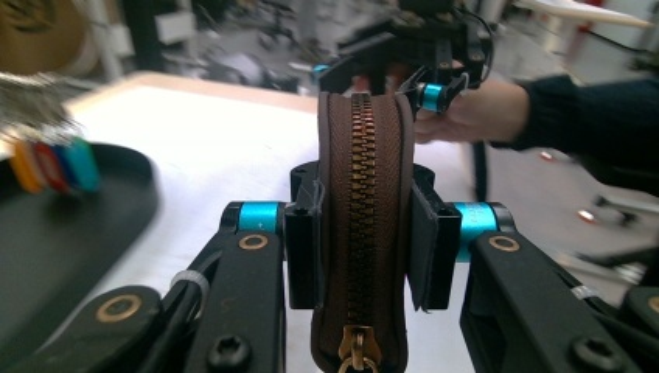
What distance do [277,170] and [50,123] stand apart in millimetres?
200

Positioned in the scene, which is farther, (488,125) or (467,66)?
(488,125)

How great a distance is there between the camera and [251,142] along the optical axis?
16.66 inches

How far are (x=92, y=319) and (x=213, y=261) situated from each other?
2.6 cm

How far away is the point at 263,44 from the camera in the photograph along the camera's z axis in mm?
3192

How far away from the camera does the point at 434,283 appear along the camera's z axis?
0.08 metres

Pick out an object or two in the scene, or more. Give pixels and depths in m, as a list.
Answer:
- brown zip pouch (359, 226): 0.092 m

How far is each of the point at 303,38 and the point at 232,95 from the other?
275.7 centimetres

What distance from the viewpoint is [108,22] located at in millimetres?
1780

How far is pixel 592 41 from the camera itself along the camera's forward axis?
13.078 feet

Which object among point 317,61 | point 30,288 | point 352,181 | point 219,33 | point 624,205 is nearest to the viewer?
point 352,181

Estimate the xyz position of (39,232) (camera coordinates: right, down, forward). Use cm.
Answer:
(-23.2, 3.7, 26.8)

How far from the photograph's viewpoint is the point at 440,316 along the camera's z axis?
24.3cm

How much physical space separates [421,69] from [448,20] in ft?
0.15

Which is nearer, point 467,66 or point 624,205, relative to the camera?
point 467,66

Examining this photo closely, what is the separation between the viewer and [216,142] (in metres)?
0.41

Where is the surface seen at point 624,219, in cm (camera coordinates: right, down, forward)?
(150.4, 17.0, 171.1)

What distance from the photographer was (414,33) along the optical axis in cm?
26.0
